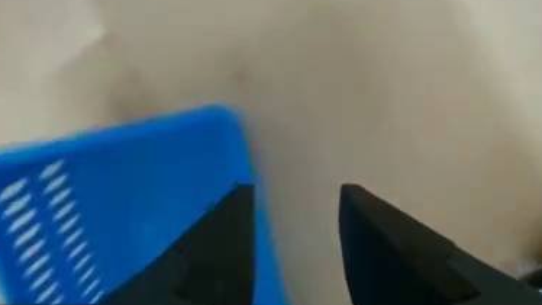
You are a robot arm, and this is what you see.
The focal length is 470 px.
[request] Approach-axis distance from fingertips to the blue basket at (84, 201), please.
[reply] approximately 4 in
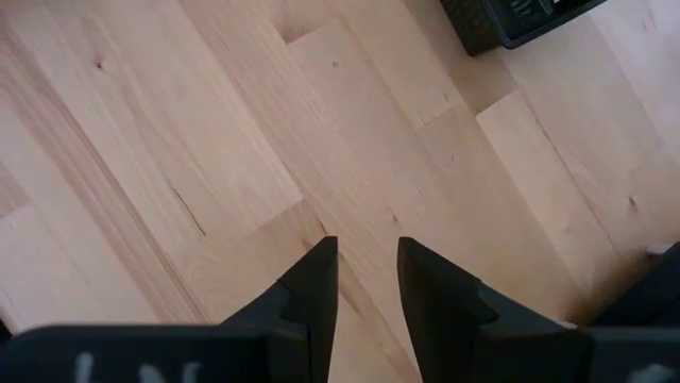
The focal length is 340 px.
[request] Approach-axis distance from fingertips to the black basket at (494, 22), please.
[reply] approximately 5 in
